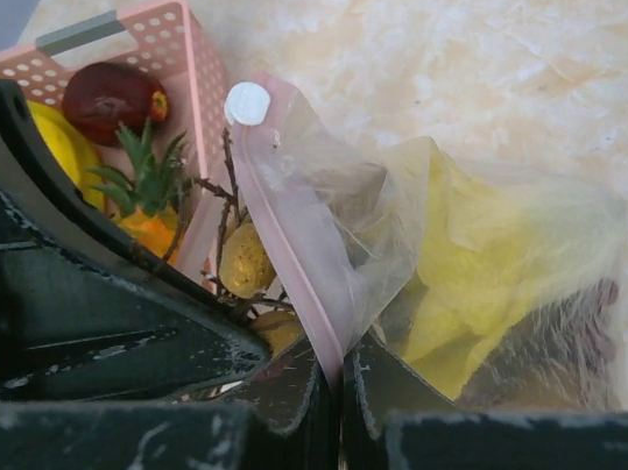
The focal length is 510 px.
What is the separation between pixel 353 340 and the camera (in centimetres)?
11.0

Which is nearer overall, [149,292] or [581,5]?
[149,292]

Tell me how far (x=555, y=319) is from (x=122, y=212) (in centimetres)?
32.7

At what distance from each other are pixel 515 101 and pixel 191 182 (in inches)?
10.66

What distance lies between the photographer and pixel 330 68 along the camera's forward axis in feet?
1.50

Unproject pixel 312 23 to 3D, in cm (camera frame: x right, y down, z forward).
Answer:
(0.0, -19.8, 47.4)

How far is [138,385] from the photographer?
0.16 metres

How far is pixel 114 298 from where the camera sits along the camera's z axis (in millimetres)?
149

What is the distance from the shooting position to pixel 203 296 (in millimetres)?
178

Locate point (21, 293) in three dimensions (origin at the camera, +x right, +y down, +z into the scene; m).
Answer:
(-0.077, 0.016, 0.138)

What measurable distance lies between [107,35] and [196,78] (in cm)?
11.5

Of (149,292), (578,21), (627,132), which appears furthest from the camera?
(578,21)

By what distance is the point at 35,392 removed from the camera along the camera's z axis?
0.14m

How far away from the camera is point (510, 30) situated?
1.359ft

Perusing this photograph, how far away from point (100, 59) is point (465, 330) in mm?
390

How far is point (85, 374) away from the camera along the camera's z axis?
15.1 cm

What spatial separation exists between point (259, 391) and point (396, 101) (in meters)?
0.38

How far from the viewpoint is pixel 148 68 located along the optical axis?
47.9 centimetres

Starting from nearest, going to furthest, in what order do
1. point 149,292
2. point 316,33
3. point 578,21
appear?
point 149,292 → point 578,21 → point 316,33

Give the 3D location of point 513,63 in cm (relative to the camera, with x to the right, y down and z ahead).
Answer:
(16.6, -14.3, 40.6)

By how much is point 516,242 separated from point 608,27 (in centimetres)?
21.3

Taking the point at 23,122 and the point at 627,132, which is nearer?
the point at 23,122
